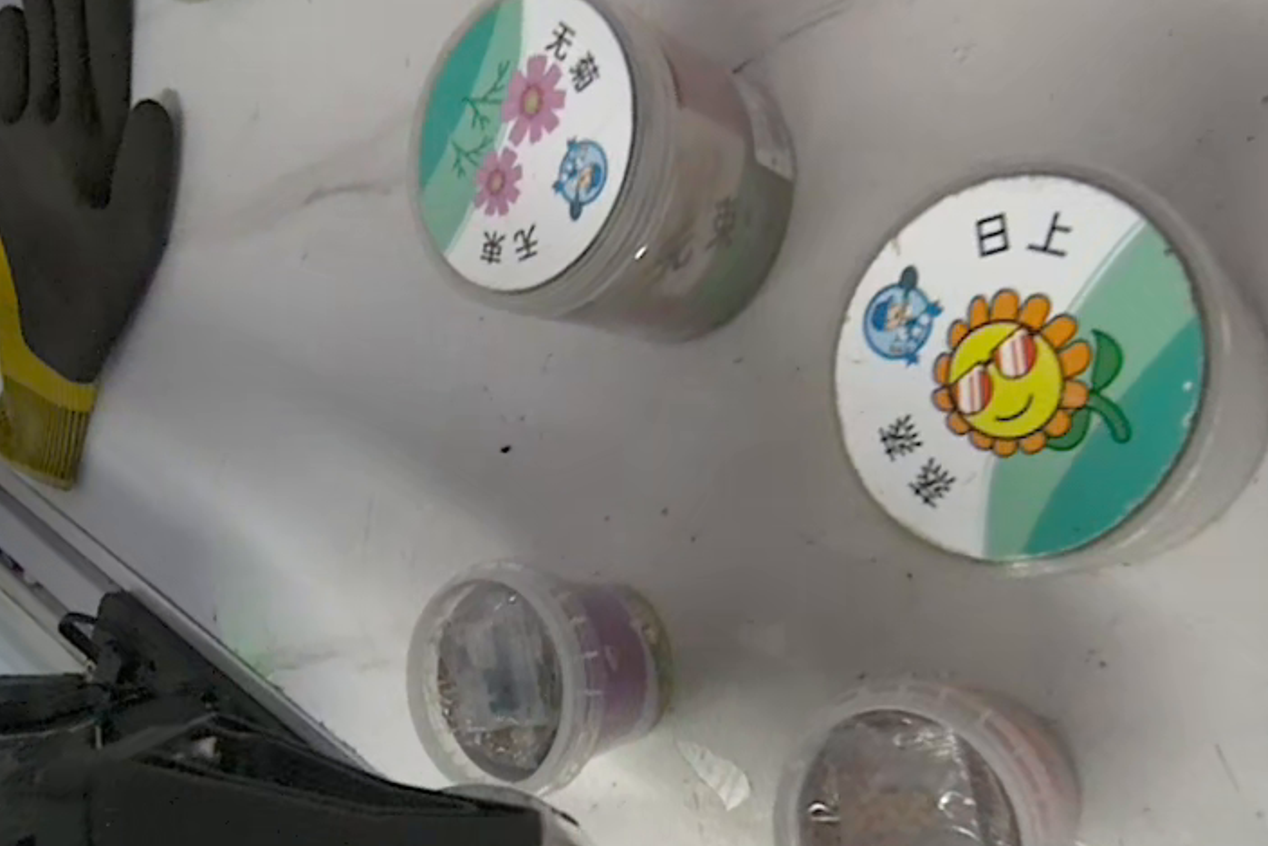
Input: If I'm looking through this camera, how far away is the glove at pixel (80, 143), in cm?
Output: 57.0
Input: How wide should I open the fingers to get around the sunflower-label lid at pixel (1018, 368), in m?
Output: 0.074
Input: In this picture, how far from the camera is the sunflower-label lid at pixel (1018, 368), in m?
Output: 0.255
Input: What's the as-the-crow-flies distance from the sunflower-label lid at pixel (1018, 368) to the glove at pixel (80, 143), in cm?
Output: 47.1
